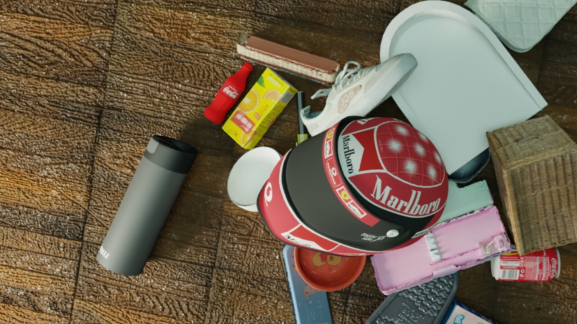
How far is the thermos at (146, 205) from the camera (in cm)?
108.0
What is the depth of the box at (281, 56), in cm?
107.4
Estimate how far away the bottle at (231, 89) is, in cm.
107.9
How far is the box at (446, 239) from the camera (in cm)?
104.8
